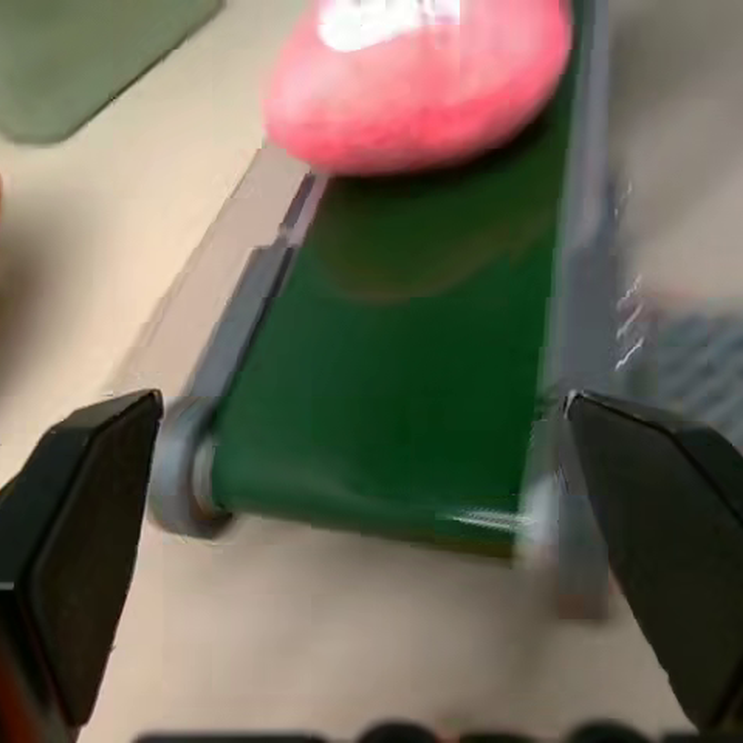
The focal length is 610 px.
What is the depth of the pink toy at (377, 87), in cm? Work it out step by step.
Physical span ≈ 8.7 cm
Edges: (270, 87), (554, 87)
Apparent span = 554 - 270 = 284 px
Depth = focal length × physical span / apparent span = 610 × 8.7 / 284 = 18.7 cm
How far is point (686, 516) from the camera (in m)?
0.071
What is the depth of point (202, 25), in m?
0.528
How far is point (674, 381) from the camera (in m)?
0.161
